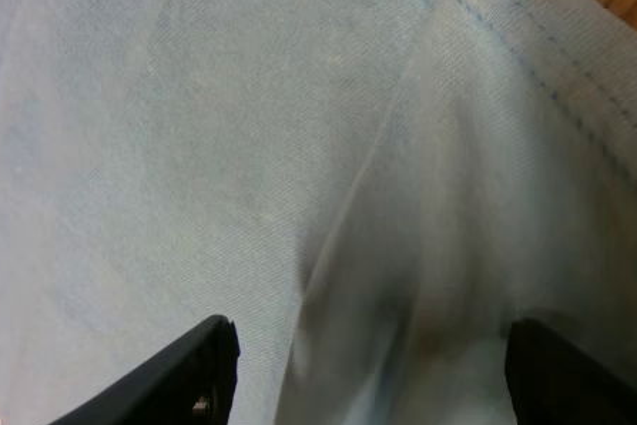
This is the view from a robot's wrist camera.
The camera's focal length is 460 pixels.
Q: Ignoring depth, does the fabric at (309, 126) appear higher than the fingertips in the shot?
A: yes
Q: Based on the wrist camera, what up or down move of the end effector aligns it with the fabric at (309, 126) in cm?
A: up 3.5 cm
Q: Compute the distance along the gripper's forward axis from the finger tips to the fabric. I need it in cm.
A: about 3.5 cm
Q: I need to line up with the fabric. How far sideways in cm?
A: left 1.5 cm
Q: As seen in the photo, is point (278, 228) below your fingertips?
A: no
